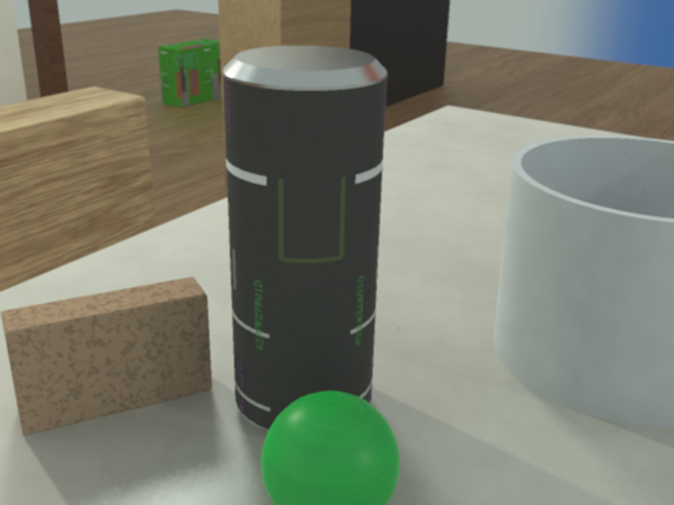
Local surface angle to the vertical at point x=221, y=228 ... 90 degrees
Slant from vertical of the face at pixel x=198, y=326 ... 0 degrees
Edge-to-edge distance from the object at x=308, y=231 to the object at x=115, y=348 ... 1 cm
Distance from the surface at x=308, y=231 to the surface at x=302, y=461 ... 7 cm
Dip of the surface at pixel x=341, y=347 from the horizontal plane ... 90 degrees
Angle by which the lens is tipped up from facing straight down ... 66 degrees
